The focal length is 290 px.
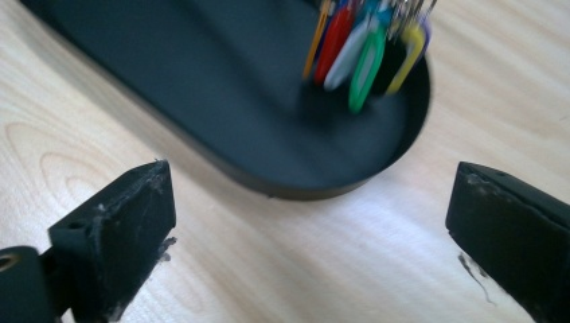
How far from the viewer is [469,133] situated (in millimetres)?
202

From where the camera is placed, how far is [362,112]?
197 mm

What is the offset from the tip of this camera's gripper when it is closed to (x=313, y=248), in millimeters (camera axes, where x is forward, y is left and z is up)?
(53, -8, -43)

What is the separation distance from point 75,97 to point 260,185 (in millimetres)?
128

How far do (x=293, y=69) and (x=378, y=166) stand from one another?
0.088 meters

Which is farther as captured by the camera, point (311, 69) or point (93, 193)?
point (311, 69)

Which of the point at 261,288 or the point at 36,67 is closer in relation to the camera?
the point at 261,288

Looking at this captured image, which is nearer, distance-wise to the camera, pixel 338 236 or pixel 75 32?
pixel 338 236

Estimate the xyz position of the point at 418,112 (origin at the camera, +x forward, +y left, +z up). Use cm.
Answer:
(18.6, -8.6, 3.1)

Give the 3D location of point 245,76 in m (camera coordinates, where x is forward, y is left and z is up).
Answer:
(0.199, 0.027, 0.058)

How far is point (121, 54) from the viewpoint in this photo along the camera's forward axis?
192 mm

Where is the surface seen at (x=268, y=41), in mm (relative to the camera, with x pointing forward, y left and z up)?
(210, 12, 86)

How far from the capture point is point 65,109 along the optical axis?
176 millimetres

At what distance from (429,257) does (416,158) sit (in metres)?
0.062

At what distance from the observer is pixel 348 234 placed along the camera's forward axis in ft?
0.559

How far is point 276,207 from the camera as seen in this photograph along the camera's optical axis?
0.171 meters

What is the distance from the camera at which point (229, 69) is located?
0.653 feet

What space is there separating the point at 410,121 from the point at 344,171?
0.057 m

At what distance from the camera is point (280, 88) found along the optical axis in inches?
7.81

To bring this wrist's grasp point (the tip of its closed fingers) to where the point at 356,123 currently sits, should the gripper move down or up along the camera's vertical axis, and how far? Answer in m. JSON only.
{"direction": "up", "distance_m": 0.032}

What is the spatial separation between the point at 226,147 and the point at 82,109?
3.58 inches

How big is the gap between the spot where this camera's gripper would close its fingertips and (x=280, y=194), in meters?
0.057

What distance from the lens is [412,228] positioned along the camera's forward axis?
6.93 inches

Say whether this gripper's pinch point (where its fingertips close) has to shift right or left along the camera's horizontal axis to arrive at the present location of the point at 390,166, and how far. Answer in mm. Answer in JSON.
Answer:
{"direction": "right", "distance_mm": 56}

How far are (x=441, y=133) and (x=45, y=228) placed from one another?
24.5 centimetres
